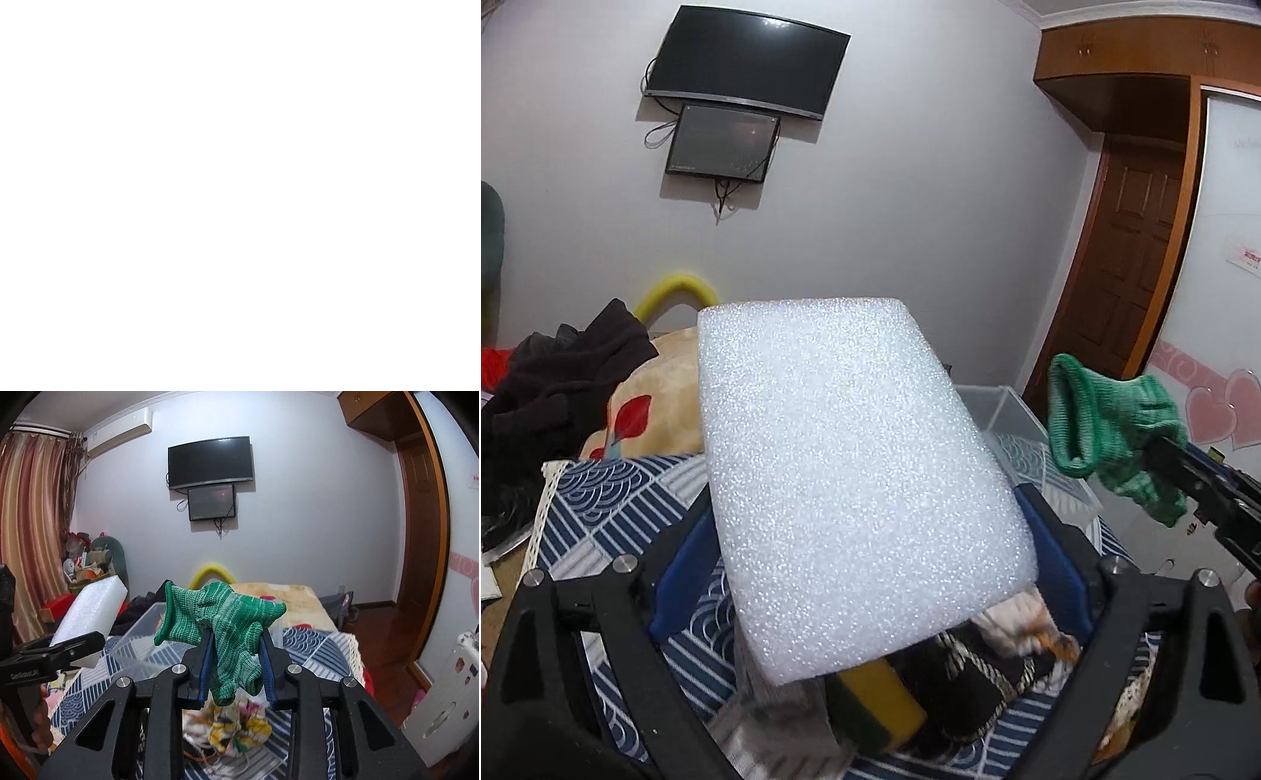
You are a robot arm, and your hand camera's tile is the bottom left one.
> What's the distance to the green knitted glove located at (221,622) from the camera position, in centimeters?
11.2 centimeters.
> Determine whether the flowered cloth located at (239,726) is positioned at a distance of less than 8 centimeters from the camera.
No.
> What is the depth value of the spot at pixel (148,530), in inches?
61.2 inches.
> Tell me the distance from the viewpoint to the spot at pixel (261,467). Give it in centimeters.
132.3 centimeters.
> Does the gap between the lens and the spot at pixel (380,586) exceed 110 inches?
No.
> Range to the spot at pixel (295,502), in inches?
55.7 inches.
